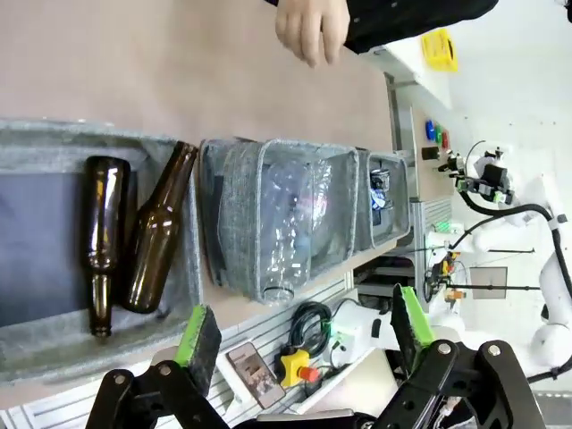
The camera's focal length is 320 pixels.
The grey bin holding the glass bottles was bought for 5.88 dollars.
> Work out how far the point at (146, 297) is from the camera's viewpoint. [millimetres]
334
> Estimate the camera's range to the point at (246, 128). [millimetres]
526
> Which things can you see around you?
I can see glass bottles, clear plastic items, grey fabric bins, a person's hand, a coiled black cable, a yellow box with a red button, a phone-like device and white robot arms.
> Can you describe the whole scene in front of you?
The view is turned on its side and shows a table with a row of grey fabric bins holding sorted items, with a person's hand near the table. Dark gripper fingers with green tips are at the edge of the view. White robot arms and other equipment stand in the background.
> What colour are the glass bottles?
The glass bottles are dark brown.
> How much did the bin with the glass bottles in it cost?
The bin with the glass bottles cost 5.88 dollars.
